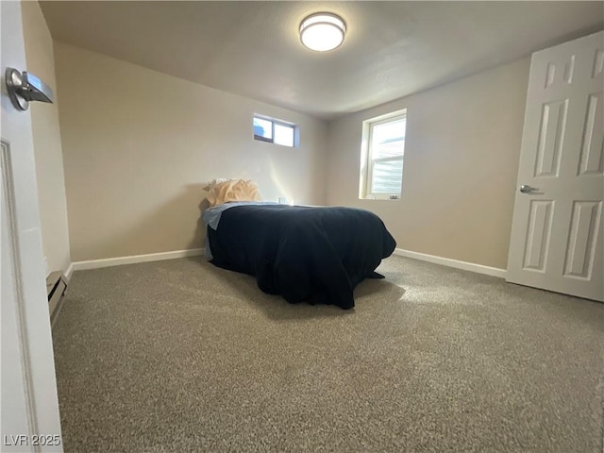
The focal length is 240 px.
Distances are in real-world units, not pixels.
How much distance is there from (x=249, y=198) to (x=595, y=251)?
3317mm

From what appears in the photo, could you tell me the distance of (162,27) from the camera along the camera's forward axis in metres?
1.97

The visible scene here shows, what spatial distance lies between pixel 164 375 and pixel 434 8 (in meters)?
2.74

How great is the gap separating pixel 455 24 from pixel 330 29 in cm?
96

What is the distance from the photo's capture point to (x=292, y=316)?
1525 millimetres

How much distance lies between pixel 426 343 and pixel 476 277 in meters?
1.59

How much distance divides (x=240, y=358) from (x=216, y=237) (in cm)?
178

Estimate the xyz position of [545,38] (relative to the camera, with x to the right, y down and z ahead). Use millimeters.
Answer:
(2023, -1561, 1979)

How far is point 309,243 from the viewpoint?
162 cm

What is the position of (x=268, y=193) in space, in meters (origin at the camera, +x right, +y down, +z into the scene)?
(-0.52, -0.51, 3.72)

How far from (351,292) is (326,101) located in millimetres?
2813

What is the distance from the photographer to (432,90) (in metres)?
2.88

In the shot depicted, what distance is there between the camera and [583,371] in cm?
109

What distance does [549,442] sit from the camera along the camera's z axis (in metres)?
0.76

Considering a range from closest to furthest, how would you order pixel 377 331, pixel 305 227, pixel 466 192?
pixel 377 331 → pixel 305 227 → pixel 466 192

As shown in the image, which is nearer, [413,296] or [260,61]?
[413,296]

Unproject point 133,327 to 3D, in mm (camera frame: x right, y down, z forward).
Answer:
(-958, 577, 1357)

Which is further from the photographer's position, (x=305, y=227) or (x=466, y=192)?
(x=466, y=192)

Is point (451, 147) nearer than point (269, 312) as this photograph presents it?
No

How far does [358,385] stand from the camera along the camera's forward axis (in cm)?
97

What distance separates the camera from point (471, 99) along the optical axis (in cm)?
259

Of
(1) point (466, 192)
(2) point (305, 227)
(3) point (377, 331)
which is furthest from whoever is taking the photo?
(1) point (466, 192)

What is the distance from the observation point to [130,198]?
2652 mm
